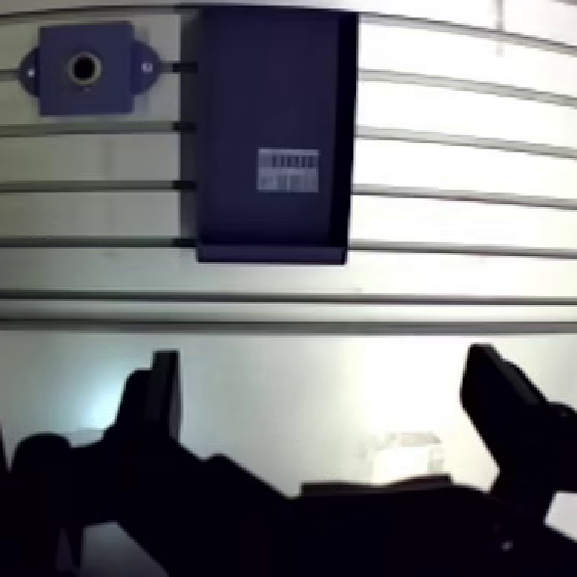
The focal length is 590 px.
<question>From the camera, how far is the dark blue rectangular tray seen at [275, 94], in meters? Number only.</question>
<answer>0.461</answer>
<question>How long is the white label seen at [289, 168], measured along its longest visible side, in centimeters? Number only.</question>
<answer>5.2</answer>
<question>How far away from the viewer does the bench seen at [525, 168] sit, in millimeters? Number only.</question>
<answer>485</answer>
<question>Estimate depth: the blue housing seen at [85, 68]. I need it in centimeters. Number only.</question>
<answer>43.9</answer>
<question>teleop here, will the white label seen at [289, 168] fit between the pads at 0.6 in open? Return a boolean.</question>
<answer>false</answer>
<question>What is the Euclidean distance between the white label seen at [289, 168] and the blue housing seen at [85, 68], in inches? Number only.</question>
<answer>7.4</answer>
